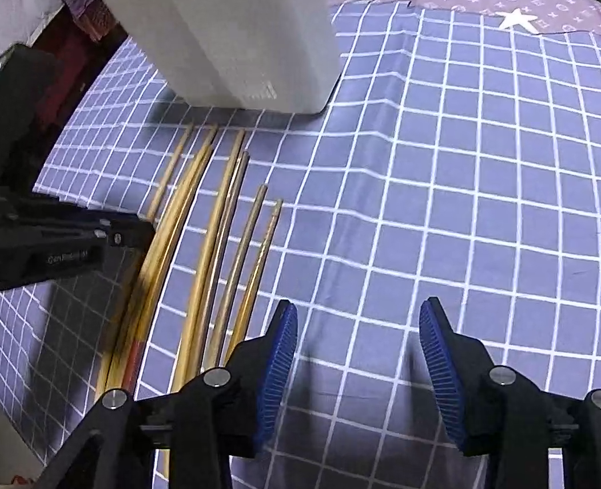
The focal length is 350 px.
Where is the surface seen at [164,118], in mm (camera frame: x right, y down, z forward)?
(-126, -109, 287)

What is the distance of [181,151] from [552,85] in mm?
287

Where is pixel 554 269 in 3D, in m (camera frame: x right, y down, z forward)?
(0.133, 0.015, 0.151)

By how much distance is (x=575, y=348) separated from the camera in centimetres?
13.4

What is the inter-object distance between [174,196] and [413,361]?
19.3 centimetres

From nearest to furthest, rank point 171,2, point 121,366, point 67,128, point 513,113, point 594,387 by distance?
point 594,387, point 171,2, point 513,113, point 121,366, point 67,128

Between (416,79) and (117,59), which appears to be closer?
(416,79)

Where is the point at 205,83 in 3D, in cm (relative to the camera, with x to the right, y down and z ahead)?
(-7.4, -11.7, 23.6)

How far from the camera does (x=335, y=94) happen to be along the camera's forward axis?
0.23 m

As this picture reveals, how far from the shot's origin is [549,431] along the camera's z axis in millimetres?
60

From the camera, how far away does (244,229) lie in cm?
21.6

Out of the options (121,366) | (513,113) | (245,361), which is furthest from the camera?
(121,366)

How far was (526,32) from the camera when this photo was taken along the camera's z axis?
20.7 centimetres

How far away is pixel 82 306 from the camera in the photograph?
0.803 ft

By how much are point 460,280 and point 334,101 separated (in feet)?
0.49

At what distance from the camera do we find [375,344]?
17.1 cm

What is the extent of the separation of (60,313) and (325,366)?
23.6 cm

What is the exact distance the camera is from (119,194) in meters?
0.27

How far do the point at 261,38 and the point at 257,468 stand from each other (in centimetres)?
23.7

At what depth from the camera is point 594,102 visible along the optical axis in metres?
0.17

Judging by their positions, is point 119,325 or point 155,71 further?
point 155,71

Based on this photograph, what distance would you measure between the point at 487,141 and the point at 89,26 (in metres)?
1.41

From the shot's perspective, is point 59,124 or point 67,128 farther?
point 59,124
